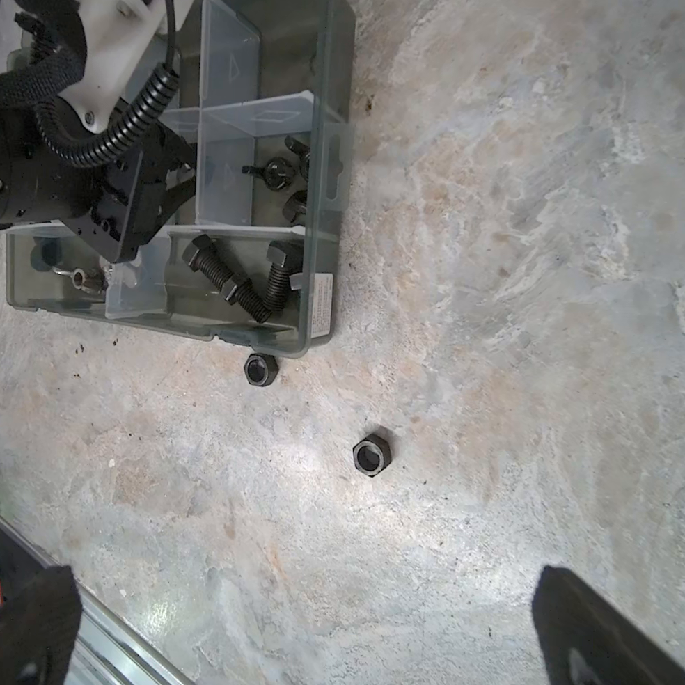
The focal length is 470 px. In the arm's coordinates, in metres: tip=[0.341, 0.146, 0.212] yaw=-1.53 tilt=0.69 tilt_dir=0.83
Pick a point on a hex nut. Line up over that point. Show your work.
Hex nut: at (374, 447)
Where the gripper would land: (472, 418)
Gap right in the picture ~ -0.058 m
Gap up in the picture ~ -0.022 m
Picture right, in the arm's axes = (cos(yaw), sin(yaw)) = (cos(-1.53), sin(-1.53)) = (0.041, -0.999)
Picture up, in the arm's axes = (-sin(yaw), cos(yaw)) = (0.999, 0.041)
Move = gap right * picture right + gap up * picture up = -0.058 * (0.041, -0.999) + (-0.022) * (0.999, 0.041) = (-0.024, 0.057) m
New position = tip + move = (0.341, 0.146) + (-0.024, 0.057) = (0.317, 0.203) m
Length of the move = sqrt((-0.024)**2 + 0.057**2) = 0.062 m
Lined up to begin with (within 0.02 m)? 0.062 >= 0.02, so no
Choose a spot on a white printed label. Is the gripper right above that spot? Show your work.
White printed label: at (323, 282)
Where the gripper would land: (472, 418)
Gap right in the picture ~ -0.082 m
Gap up in the picture ~ 0.073 m
Picture right, in the arm's axes = (cos(yaw), sin(yaw)) = (cos(-1.53), sin(-1.53)) = (0.041, -0.999)
Picture up, in the arm's axes = (-sin(yaw), cos(yaw)) = (0.999, 0.041)
Move = gap right * picture right + gap up * picture up = -0.082 * (0.041, -0.999) + 0.073 * (0.999, 0.041) = (0.070, 0.085) m
New position = tip + move = (0.341, 0.146) + (0.070, 0.085) = (0.411, 0.231) m
Length of the move = sqrt(0.070**2 + 0.085**2) = 0.110 m
Lined up (within 0.02 m)? 0.110 >= 0.02, so no
